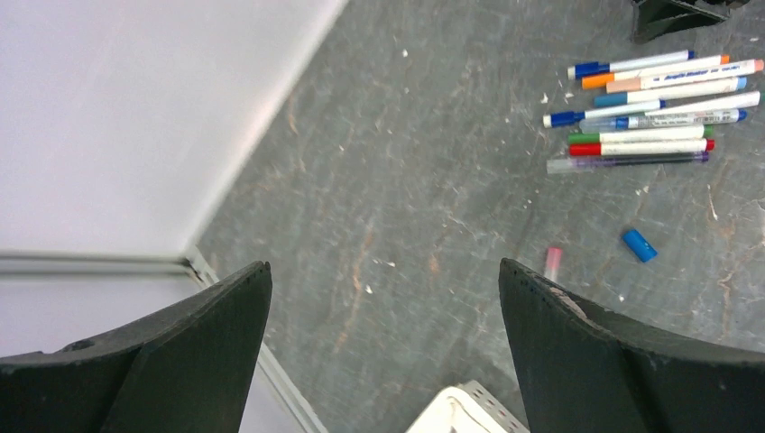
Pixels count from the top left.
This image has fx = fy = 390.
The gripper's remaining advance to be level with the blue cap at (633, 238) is 5.4 in.
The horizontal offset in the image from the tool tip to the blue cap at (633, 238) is 9.3 in right.
